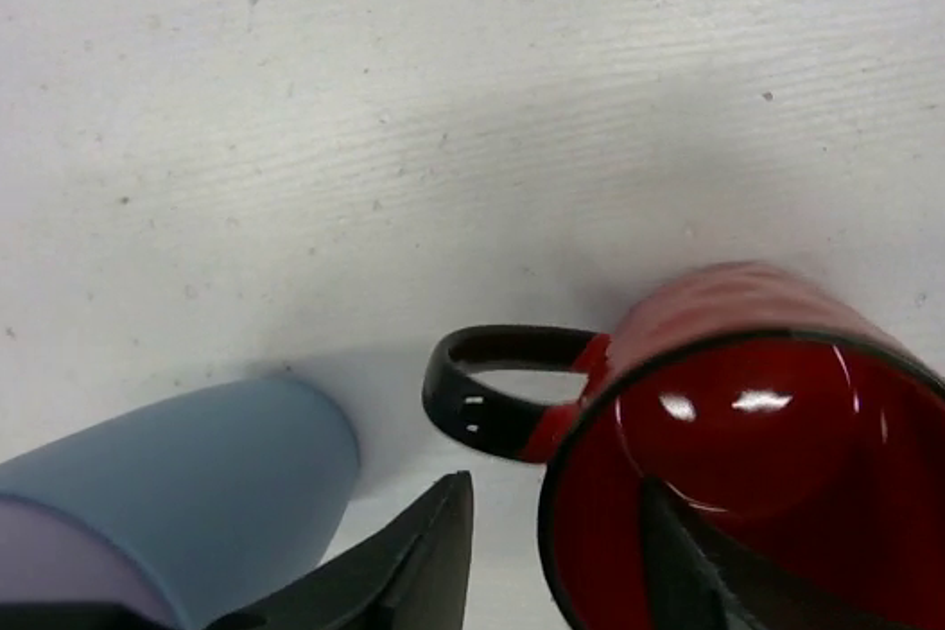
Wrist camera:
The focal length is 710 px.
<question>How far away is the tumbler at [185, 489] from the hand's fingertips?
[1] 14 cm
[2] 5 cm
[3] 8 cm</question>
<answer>3</answer>
